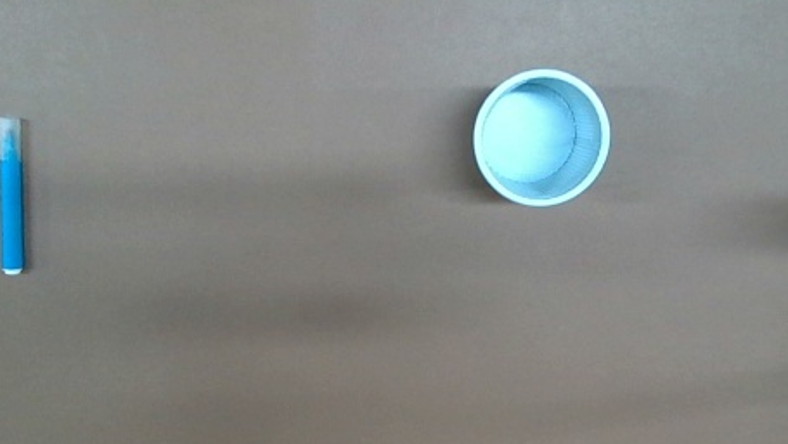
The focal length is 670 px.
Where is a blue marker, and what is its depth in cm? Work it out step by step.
Position in the image: (11, 215)
Endpoints: (9, 116), (13, 272)
Size in the image = sqrt((13 - 9)**2 + (272 - 116)**2) = 156 px
Actual size ~ 13.0 cm
Depth = focal length * actual size / size in the image = 670 * 13.0 / 156 = 55.8 cm
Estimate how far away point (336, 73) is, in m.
0.53
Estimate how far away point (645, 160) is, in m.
0.54
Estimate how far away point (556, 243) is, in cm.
56.1
